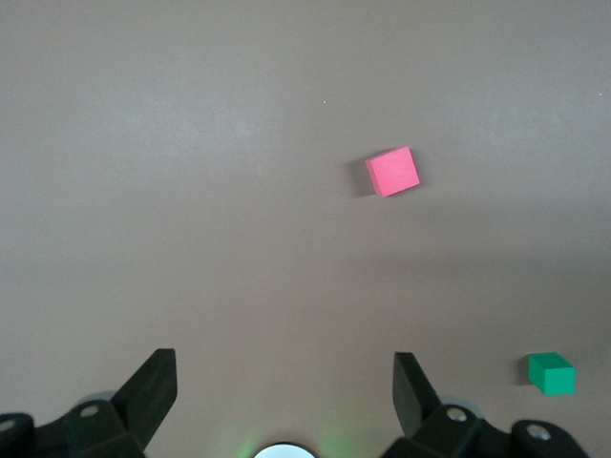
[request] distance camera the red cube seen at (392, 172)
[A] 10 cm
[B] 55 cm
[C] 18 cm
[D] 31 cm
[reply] B
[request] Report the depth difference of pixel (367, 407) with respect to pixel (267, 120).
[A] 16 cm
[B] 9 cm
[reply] B
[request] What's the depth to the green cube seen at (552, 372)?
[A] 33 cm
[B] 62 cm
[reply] B
